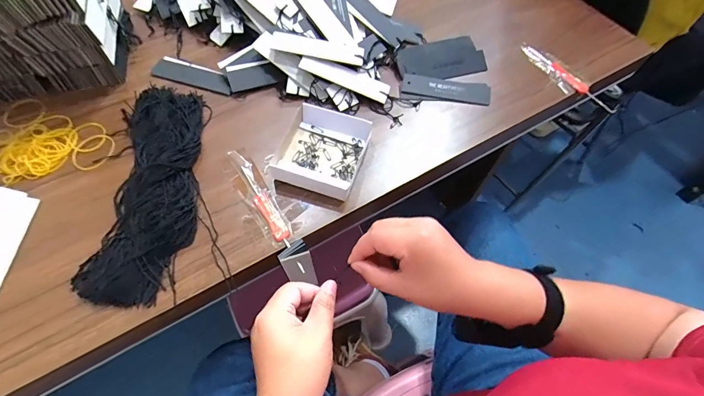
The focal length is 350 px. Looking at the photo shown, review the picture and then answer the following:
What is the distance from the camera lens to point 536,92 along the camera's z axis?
548 millimetres

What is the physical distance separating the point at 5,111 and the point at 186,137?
0.259 metres

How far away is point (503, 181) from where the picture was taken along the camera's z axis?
1.218 meters

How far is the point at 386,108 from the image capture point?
1.623ft

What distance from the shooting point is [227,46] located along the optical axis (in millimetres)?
543

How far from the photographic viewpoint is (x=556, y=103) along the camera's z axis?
53.3cm

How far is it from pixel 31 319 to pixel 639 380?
506 millimetres

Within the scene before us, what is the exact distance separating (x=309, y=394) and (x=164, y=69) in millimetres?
479

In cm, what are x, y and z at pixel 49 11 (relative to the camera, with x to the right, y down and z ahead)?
(-33.6, -20.7, 39.1)

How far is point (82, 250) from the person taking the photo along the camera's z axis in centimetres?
37.7

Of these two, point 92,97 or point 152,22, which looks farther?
point 152,22

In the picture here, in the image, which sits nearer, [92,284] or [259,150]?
[92,284]

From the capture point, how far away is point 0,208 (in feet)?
1.277

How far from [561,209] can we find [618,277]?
11.30 inches

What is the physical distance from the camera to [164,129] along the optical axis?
43.4 centimetres

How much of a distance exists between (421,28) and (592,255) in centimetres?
114.8

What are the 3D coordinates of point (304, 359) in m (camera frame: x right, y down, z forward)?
(-0.037, 0.127, 0.277)

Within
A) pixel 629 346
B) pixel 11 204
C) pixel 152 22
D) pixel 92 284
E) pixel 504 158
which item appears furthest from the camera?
pixel 504 158

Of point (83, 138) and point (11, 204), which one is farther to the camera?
point (83, 138)

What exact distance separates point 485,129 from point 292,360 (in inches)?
18.22

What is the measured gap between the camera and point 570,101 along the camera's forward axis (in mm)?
521

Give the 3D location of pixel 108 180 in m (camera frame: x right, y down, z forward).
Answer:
(-0.294, -0.021, 0.425)

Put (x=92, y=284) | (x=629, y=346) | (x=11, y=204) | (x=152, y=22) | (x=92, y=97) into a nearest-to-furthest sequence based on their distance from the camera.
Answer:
1. (x=629, y=346)
2. (x=92, y=284)
3. (x=11, y=204)
4. (x=92, y=97)
5. (x=152, y=22)
